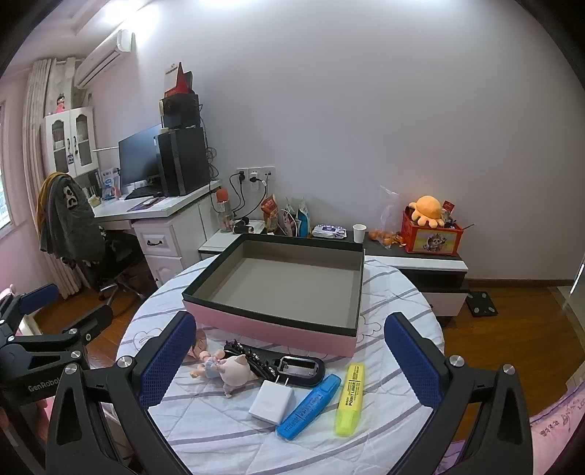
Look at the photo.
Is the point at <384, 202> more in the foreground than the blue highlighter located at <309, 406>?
no
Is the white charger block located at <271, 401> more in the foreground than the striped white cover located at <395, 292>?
yes
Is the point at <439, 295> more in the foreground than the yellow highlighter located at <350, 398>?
no
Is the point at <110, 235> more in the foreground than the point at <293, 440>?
no
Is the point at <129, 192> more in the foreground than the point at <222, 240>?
no
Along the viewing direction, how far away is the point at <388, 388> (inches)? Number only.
9.1
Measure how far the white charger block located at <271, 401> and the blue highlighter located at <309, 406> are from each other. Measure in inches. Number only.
1.7
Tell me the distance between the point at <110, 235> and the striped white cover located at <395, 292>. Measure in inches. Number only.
61.8
